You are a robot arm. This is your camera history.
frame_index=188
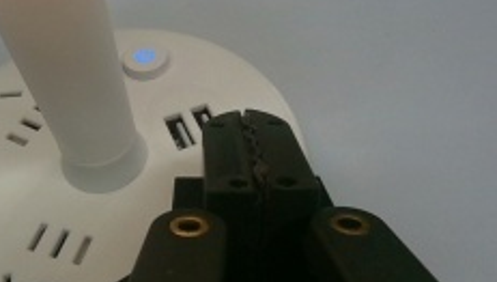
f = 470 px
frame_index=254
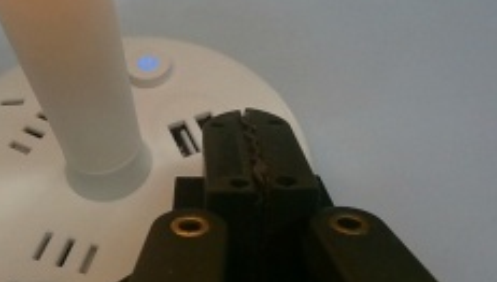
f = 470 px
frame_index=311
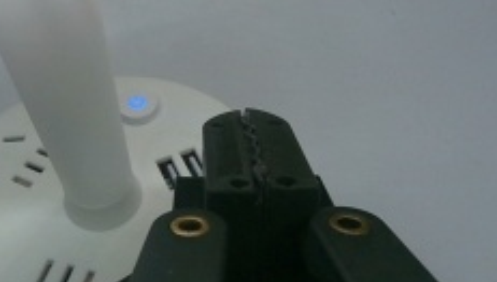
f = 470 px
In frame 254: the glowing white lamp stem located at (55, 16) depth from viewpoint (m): 0.079
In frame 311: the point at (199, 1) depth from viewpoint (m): 0.270
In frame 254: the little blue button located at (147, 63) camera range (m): 0.156
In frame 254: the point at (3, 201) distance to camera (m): 0.122
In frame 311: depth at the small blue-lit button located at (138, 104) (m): 0.172
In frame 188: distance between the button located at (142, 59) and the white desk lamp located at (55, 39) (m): 0.069
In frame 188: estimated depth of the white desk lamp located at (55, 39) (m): 0.085
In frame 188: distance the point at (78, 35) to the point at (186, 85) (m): 0.065
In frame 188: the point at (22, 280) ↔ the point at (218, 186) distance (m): 0.063
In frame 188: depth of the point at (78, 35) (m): 0.087
